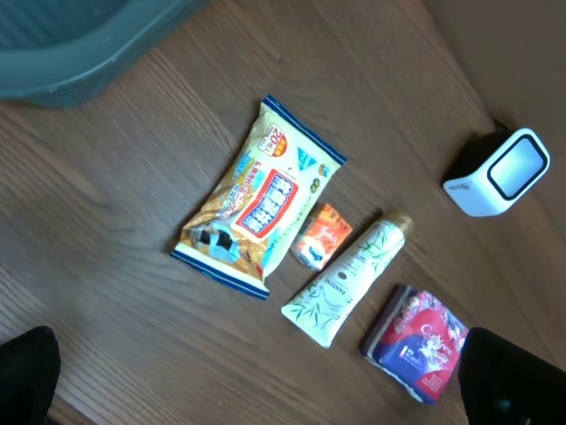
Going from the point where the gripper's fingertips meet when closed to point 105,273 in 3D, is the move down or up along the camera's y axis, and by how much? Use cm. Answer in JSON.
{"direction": "down", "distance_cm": 3.3}

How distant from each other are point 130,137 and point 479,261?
1.927ft

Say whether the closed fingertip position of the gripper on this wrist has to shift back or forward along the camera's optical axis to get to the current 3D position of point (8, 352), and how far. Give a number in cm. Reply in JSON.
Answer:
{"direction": "back", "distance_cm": 2.2}

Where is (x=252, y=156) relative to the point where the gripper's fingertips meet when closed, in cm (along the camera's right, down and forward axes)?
(-2.7, -9.9, 35.1)

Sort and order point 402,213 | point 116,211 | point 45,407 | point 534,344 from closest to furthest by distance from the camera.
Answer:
point 45,407 < point 116,211 < point 402,213 < point 534,344

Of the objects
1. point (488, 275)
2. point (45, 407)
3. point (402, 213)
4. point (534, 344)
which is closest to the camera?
point (45, 407)

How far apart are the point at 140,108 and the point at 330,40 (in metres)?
0.28

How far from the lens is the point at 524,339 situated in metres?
0.73

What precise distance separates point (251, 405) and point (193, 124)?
364 millimetres

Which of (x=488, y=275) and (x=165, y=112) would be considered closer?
(x=165, y=112)

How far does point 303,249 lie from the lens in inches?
19.38

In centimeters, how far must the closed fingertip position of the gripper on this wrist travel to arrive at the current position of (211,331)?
39.7

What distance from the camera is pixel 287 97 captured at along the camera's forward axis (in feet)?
1.65

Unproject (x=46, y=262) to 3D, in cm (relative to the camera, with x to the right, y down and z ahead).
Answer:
(-25.0, 5.3, 38.3)

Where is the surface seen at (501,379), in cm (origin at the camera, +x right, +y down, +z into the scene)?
(4.4, 3.4, 8.0)

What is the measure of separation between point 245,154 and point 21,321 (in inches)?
11.83

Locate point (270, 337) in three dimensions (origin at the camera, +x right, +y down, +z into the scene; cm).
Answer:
(-1.7, 16.3, 50.3)

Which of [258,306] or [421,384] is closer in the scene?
[258,306]

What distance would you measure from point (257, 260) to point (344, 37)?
0.33 metres

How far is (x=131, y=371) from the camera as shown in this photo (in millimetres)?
425

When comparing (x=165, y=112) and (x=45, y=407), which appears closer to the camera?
(x=45, y=407)

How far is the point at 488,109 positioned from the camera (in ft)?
2.19

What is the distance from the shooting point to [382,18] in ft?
1.86

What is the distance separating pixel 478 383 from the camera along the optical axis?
88 mm

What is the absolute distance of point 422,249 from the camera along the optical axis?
615 millimetres

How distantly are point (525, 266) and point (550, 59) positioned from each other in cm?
36.1

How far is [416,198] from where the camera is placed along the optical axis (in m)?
0.61
